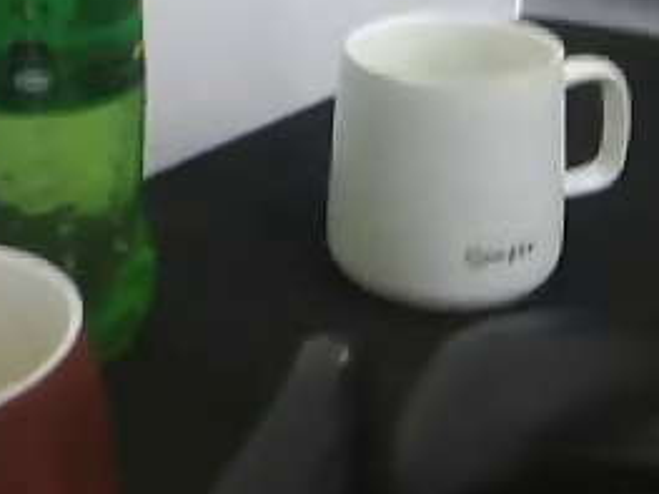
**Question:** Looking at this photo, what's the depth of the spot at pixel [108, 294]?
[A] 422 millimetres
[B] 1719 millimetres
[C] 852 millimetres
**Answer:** A

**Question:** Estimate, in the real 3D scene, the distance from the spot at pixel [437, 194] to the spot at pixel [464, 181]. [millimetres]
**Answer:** 11 millimetres

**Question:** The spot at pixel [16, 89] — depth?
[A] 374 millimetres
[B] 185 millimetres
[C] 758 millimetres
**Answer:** A

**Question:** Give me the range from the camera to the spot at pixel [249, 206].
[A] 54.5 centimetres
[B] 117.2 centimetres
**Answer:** A

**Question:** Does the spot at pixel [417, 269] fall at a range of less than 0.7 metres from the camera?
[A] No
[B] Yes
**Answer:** B

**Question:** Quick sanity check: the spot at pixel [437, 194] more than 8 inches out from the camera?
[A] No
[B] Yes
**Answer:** B

